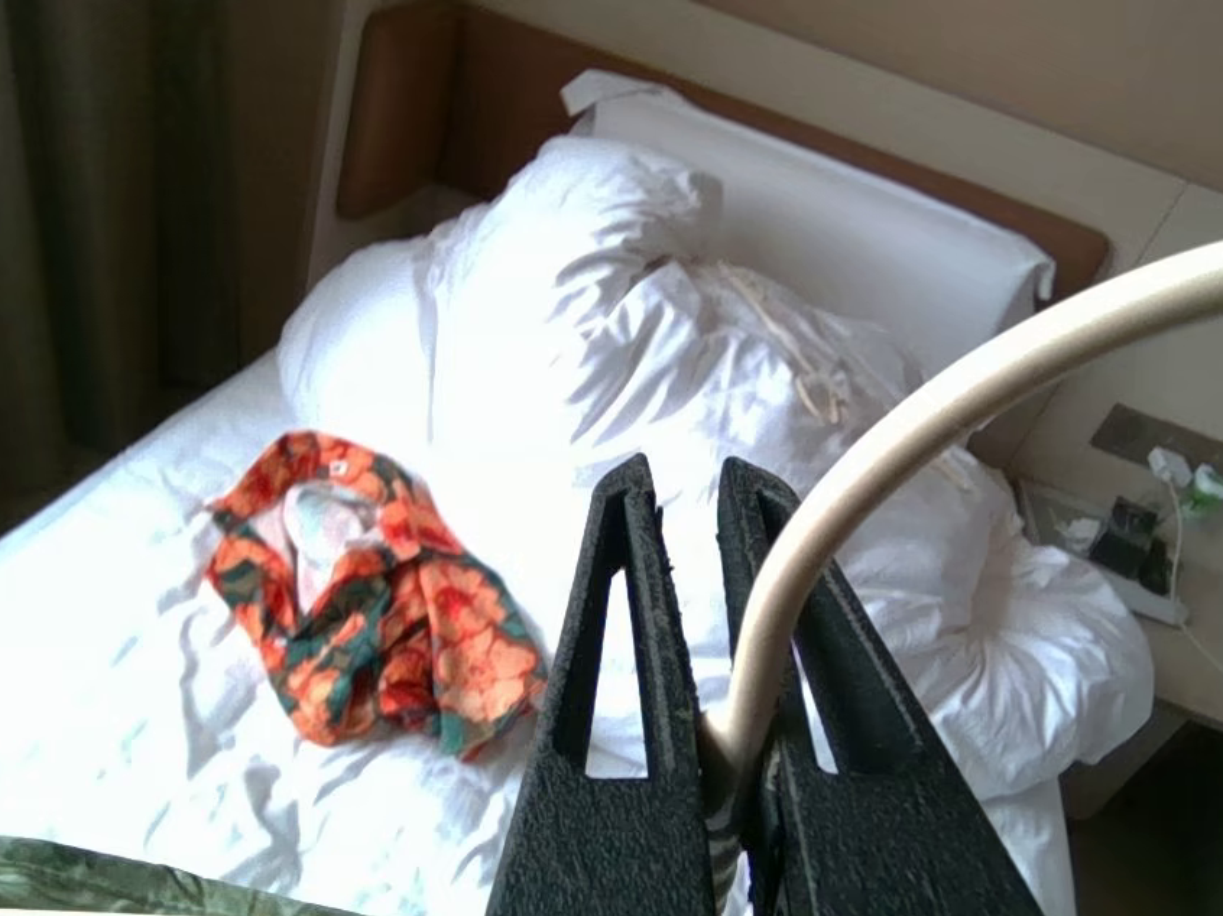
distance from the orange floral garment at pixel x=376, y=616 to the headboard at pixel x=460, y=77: 0.992m
